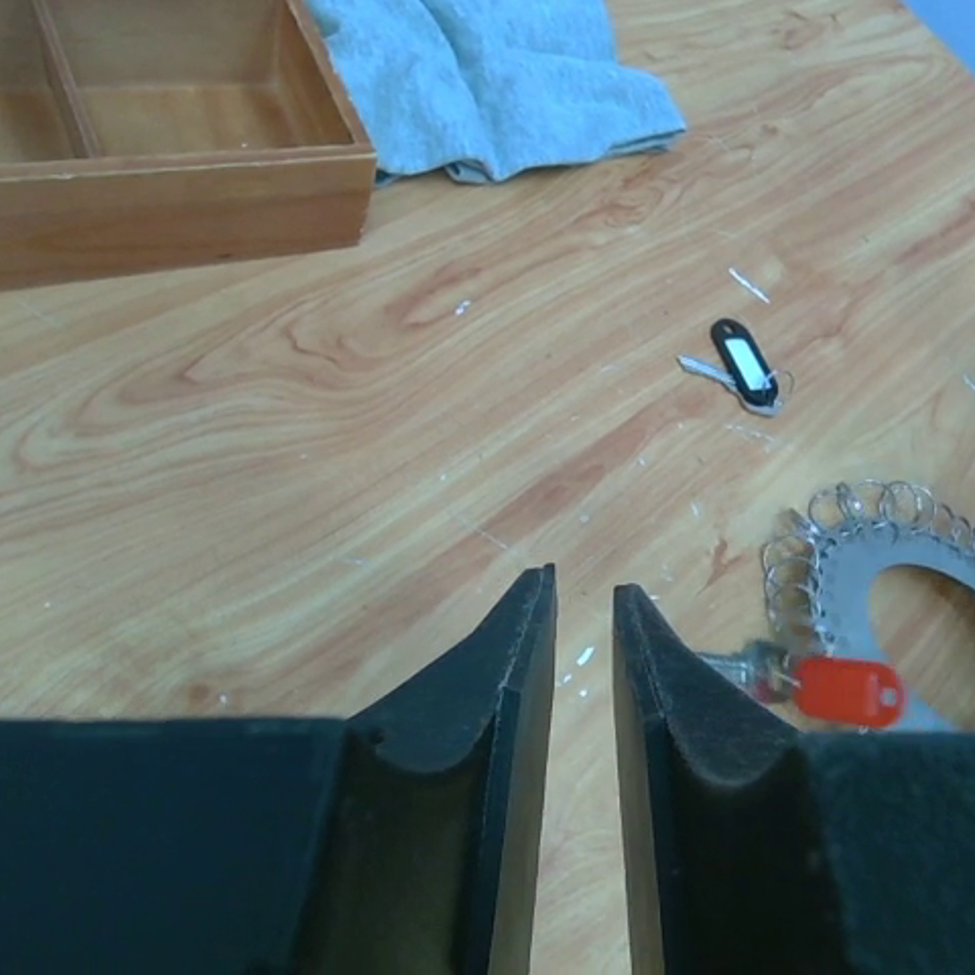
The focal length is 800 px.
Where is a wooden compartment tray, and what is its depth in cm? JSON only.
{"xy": [248, 173], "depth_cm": 26.5}
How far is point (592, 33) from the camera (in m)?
0.416
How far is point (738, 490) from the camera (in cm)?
34.4
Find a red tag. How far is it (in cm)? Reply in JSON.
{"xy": [848, 691], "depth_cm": 29.4}
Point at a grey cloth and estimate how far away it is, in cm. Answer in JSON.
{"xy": [474, 90], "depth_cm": 36.1}
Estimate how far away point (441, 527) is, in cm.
28.5
